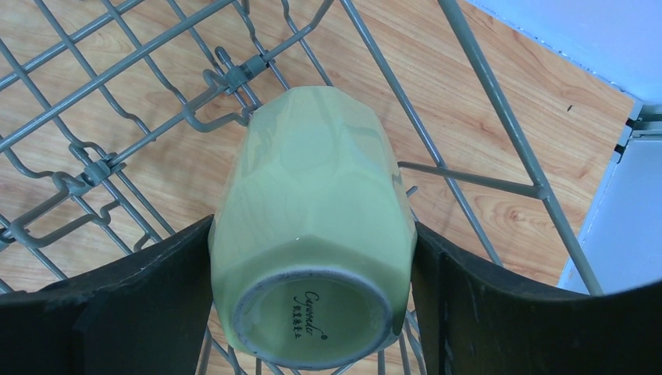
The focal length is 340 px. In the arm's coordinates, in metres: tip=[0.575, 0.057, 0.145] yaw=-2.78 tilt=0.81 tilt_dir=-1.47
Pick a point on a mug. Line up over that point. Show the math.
Mug: at (313, 230)
Spot straight below the gripper: (314, 226)
Offset right in the image ≈ -0.011 m
Offset up in the image ≈ 0.011 m
Image right, in the arm's axes = (cos(yaw), sin(yaw)) = (cos(-2.78), sin(-2.78)) = (-0.935, -0.354)
Image up, in the arm's axes = (-sin(yaw), cos(yaw)) = (0.354, -0.935)
Move = offset right × image right + offset up × image up = -0.011 × (-0.935, -0.354) + 0.011 × (0.354, -0.935) = (0.014, -0.006) m
Target = tip + move = (0.575, 0.057) + (0.014, -0.006) = (0.589, 0.051) m
Length of the move = √(0.014² + (-0.006)²) = 0.015 m
Lined up to begin with (within 0.02 m)? 0.015 < 0.02, so yes
